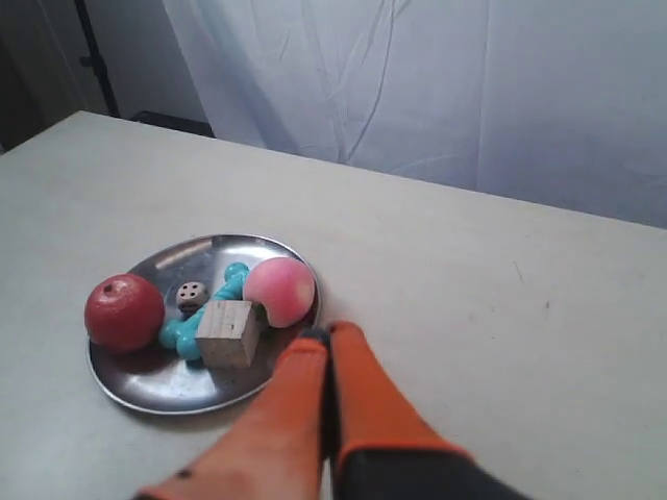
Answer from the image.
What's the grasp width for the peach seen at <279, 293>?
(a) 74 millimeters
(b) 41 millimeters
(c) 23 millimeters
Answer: (a)
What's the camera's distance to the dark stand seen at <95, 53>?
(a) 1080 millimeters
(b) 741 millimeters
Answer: (a)
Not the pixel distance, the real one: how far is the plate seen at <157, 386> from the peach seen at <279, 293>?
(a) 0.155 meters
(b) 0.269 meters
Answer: (a)
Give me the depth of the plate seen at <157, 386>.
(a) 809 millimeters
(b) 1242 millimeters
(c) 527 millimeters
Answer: (c)
